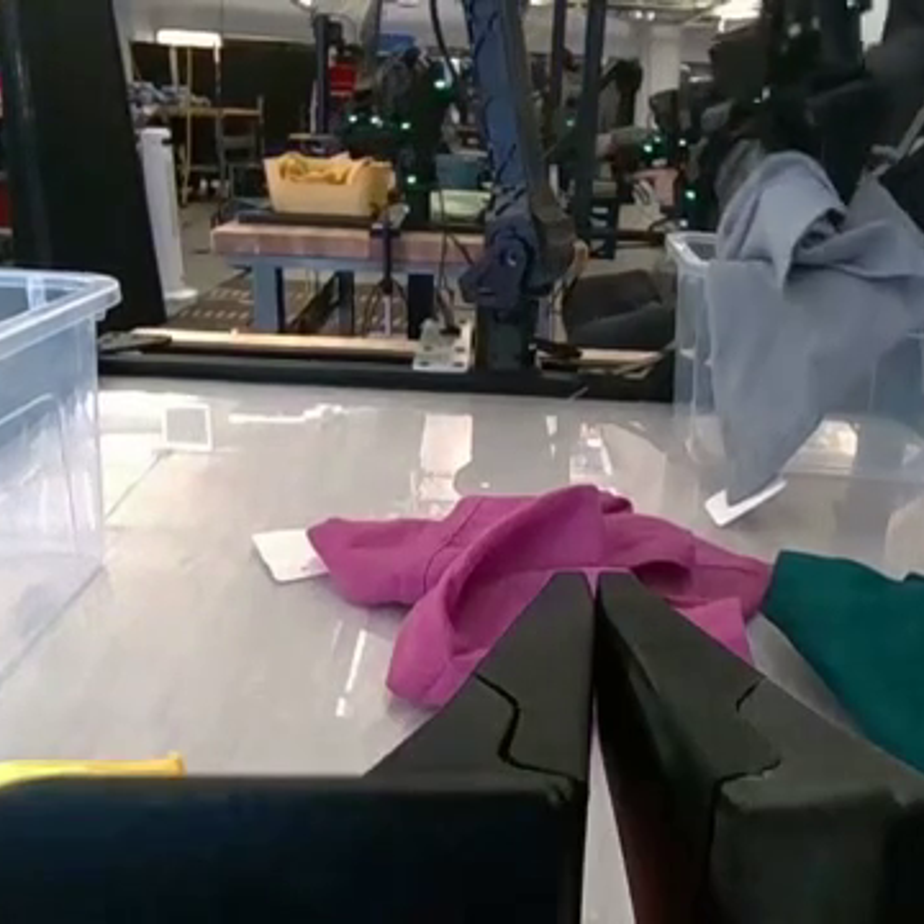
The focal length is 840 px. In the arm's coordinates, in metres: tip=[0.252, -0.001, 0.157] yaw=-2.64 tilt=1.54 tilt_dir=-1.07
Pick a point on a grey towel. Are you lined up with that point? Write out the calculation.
Grey towel: at (820, 281)
Spot straight below the gripper: below the picture
Gap right in the picture ≈ 0.156 m
Gap up in the picture ≈ 0.385 m
Picture right, in the arm's axes = (cos(yaw), sin(yaw)) = (cos(-2.64), sin(-2.64)) = (-0.877, -0.481)
Picture up, in the arm's axes = (-sin(yaw), cos(yaw)) = (0.481, -0.877)
Move = gap right * picture right + gap up * picture up = 0.156 * (-0.877, -0.481) + 0.385 * (0.481, -0.877) = (0.048, -0.413) m
Target = tip + move = (0.252, -0.001) + (0.048, -0.413) = (0.300, -0.414) m
Distance to move = sqrt(0.048^2 + (-0.413)^2) = 0.416 m
Lined up (within 0.02 m)? 0.416 >= 0.02, so no
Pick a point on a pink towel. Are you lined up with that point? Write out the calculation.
Pink towel: at (468, 565)
Spot straight below the gripper: below the picture
Gap right in the picture ≈ -0.031 m
Gap up in the picture ≈ 0.224 m
Picture right, in the arm's axes = (cos(yaw), sin(yaw)) = (cos(-2.64), sin(-2.64)) = (-0.877, -0.481)
Picture up, in the arm's axes = (-sin(yaw), cos(yaw)) = (0.481, -0.877)
Move = gap right * picture right + gap up * picture up = -0.031 * (-0.877, -0.481) + 0.224 * (0.481, -0.877) = (0.135, -0.182) m
Target = tip + move = (0.252, -0.001) + (0.135, -0.182) = (0.387, -0.183) m
Distance to move = sqrt(0.135^2 + (-0.182)^2) = 0.227 m
Lined up (within 0.02 m)? 0.227 >= 0.02, so no
